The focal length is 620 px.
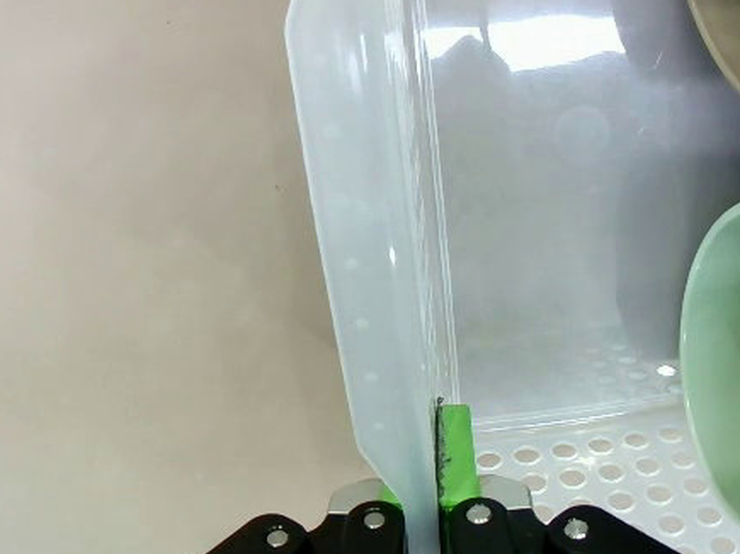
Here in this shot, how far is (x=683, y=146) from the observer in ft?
0.540

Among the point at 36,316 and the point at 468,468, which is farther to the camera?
the point at 36,316

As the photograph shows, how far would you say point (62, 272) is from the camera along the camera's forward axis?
179 mm

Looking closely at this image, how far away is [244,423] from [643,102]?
160 mm

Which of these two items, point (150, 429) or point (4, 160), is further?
point (150, 429)

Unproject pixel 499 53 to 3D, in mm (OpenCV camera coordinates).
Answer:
(35, -61, 158)

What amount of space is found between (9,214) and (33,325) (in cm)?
3.9

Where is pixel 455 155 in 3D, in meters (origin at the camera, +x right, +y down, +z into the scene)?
(0.024, -0.034, 0.170)

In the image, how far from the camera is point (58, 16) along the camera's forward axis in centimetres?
14.7

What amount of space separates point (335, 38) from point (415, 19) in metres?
0.090

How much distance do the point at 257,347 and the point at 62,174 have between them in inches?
3.12

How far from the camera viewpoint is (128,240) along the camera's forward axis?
173 millimetres

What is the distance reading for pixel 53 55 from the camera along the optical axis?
0.496 ft

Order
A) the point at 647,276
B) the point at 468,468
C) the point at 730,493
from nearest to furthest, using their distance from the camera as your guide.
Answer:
the point at 468,468 < the point at 730,493 < the point at 647,276

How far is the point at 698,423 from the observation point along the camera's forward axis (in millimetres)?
163

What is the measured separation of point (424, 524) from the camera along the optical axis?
105mm

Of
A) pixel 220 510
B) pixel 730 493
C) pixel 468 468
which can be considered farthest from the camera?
pixel 220 510

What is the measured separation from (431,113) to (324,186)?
9.2 centimetres

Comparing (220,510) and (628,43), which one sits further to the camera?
(220,510)

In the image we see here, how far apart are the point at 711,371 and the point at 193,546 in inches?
7.85

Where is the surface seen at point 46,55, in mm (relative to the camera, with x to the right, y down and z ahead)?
(-93, -62, 151)

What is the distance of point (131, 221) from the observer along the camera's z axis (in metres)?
0.171

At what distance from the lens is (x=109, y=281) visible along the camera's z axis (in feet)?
0.586
